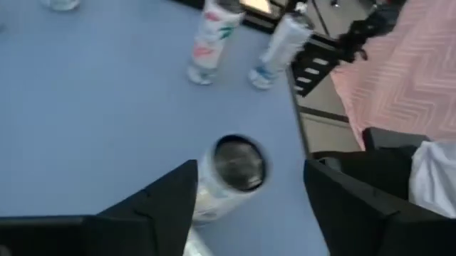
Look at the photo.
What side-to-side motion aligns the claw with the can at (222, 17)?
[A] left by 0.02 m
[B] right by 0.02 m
[A]
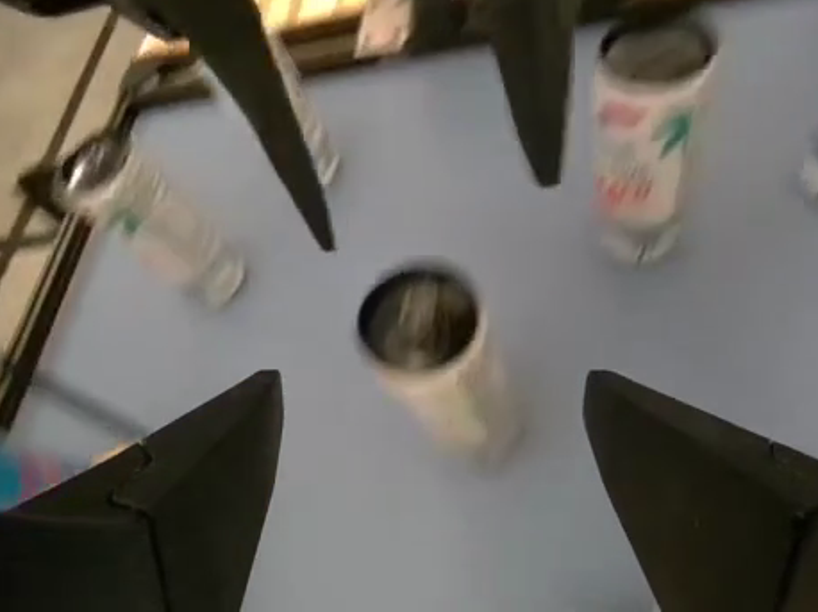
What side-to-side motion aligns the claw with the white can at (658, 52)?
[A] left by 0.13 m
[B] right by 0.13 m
[B]
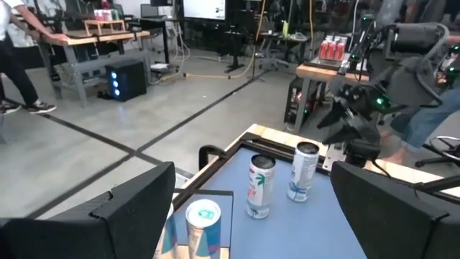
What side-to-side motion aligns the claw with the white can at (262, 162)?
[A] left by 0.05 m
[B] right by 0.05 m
[B]
